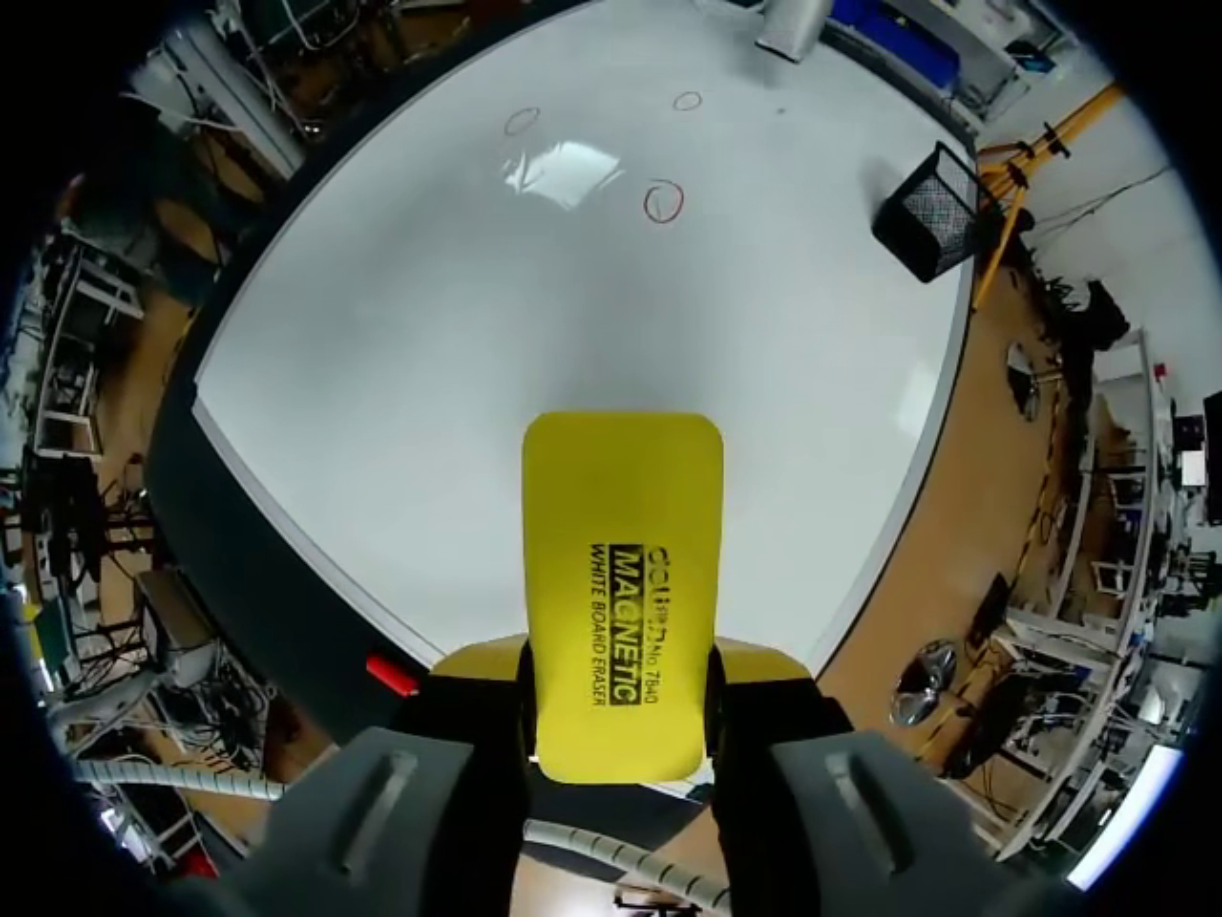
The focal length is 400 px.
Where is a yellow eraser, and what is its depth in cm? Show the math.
Pixel: (621, 488)
Edges: (527, 597), (715, 597)
Size in pixels = 715 - 527 = 188 px
Real size: about 4.5 cm
Depth = focal length * real size / size in pixels = 400 * 4.5 / 188 = 9.6 cm
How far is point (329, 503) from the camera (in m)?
0.223
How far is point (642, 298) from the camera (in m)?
0.240
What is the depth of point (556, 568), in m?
0.090
